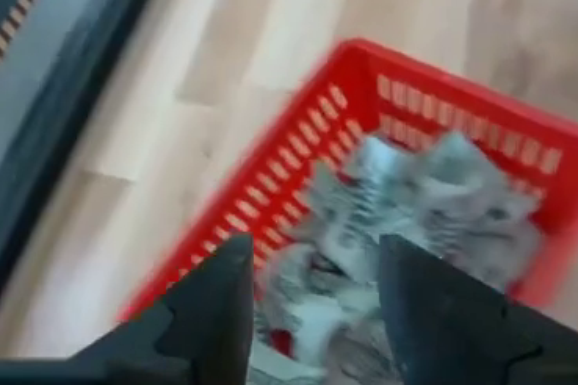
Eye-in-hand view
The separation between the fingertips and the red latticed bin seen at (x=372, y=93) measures 0.128m.
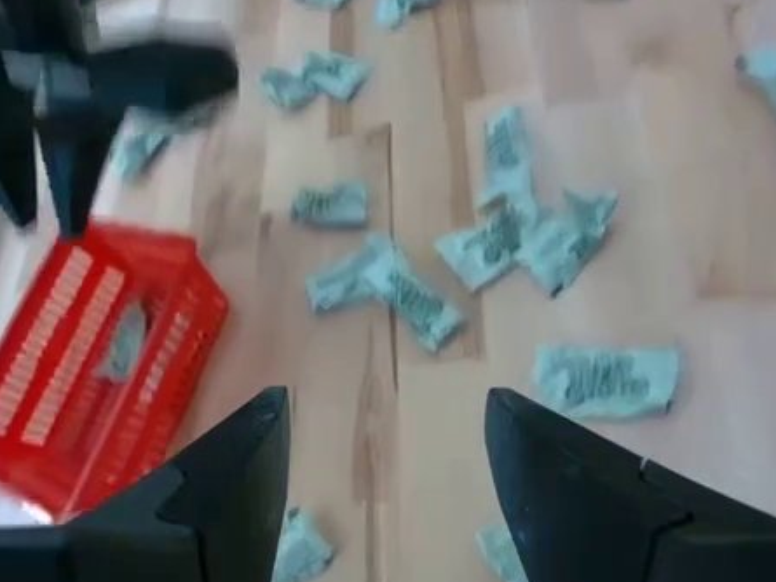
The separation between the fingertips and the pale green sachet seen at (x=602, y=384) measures 0.156m.
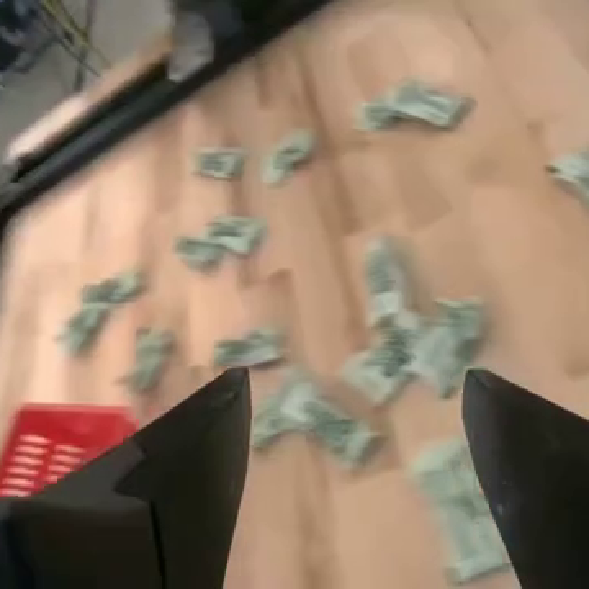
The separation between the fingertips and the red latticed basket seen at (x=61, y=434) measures 0.320m.
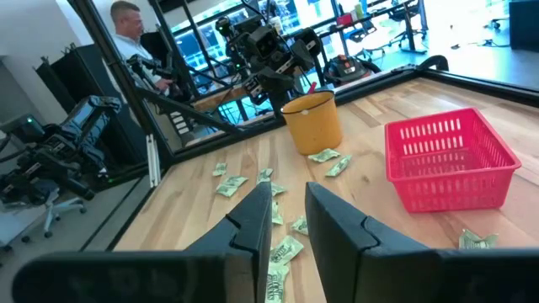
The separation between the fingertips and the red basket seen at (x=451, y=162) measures 0.343m.
